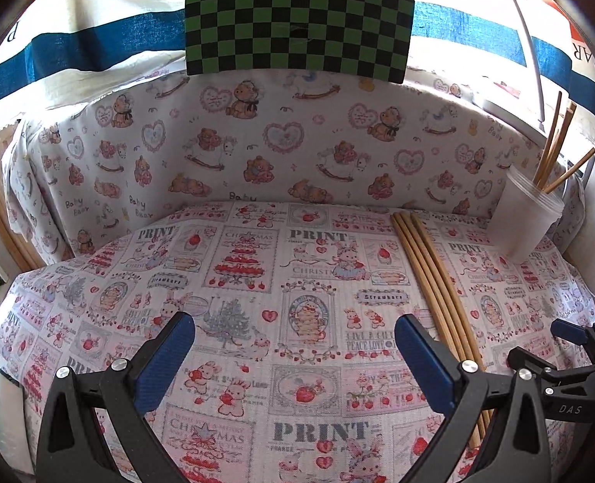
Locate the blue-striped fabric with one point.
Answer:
(100, 46)

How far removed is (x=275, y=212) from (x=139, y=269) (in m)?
0.150

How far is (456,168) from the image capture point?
0.734 ft

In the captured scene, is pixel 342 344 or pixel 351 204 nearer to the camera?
pixel 342 344

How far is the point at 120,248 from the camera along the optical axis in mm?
217

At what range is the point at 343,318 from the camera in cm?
15.9

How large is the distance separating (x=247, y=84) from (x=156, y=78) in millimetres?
93

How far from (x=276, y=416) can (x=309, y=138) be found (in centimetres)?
21.9

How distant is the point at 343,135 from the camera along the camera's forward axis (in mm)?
204

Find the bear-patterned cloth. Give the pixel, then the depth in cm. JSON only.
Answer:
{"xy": [216, 142], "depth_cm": 20.3}

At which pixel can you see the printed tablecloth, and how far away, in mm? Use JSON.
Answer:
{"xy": [255, 266], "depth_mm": 190}

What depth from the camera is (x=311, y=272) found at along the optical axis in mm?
189

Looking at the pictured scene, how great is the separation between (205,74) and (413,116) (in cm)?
19.4

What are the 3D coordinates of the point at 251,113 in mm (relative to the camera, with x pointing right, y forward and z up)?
(-40, 186, 114)

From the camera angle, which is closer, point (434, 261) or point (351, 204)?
point (434, 261)

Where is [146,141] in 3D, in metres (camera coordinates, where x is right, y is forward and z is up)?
(-0.152, 0.190, 0.103)

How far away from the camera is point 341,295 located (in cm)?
17.4

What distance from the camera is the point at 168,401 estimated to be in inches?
4.03

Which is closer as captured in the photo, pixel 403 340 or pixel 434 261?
pixel 403 340

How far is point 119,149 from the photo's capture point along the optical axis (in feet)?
0.632
